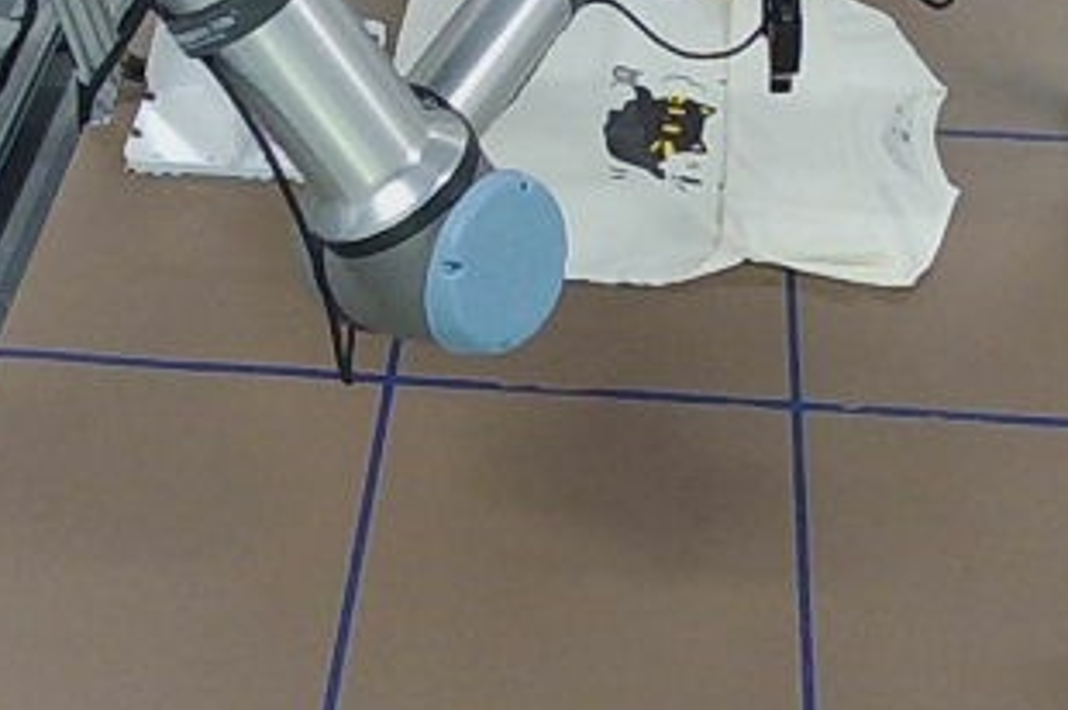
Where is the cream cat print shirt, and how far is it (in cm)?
(663, 139), 145.2 cm
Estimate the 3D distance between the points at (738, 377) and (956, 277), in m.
0.273
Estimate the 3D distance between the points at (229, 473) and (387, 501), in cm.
15.3
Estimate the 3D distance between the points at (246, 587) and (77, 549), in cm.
16.3
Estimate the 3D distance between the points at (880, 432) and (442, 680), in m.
0.481
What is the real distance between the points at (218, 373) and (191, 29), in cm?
61.5
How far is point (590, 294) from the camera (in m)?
1.316
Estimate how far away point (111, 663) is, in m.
1.081
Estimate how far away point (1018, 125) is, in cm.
146.9
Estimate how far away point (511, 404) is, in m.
1.234
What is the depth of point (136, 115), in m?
1.456
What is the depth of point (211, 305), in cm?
130.9
